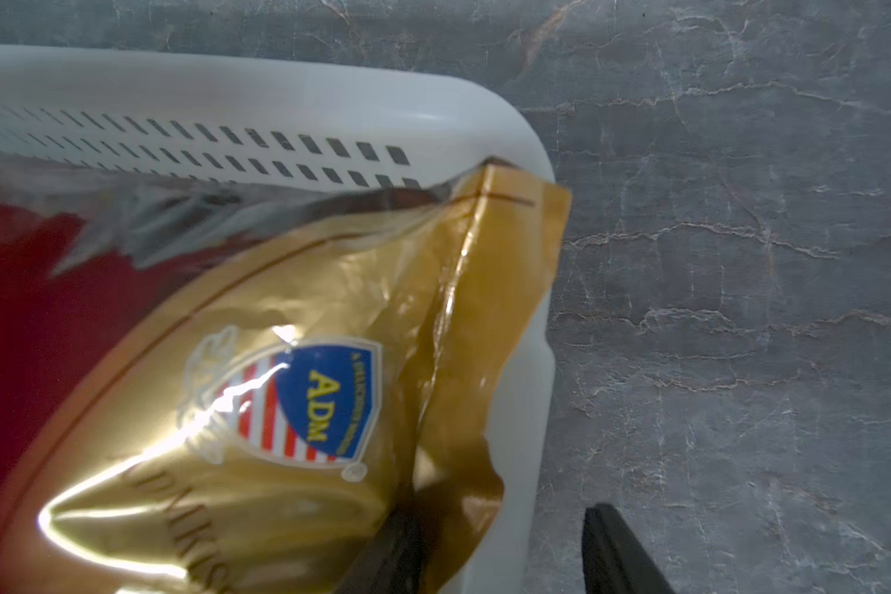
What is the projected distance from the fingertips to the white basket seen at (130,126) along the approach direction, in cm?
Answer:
9.3 centimetres.
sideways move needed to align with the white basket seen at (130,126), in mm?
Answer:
Something like 137 millimetres to the left.
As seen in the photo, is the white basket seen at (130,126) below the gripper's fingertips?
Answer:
No.
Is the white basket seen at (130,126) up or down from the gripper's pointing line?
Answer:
Move up.
